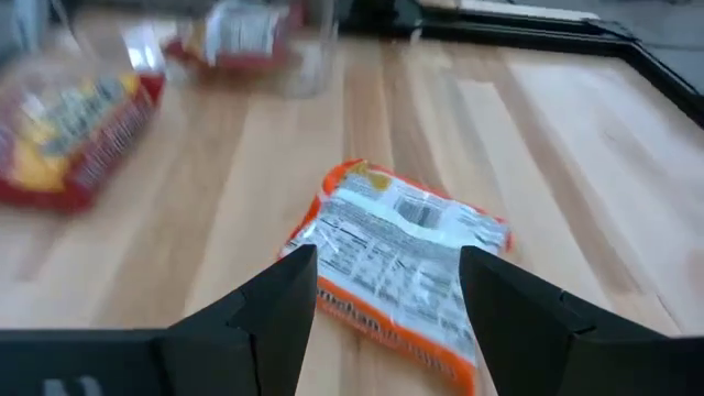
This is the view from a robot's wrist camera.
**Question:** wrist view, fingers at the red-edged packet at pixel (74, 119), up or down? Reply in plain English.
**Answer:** The answer is up.

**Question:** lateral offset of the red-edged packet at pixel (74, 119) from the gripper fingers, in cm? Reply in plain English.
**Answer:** That's 20.6 cm to the left.

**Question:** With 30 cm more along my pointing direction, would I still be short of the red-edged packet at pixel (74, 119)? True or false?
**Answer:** false

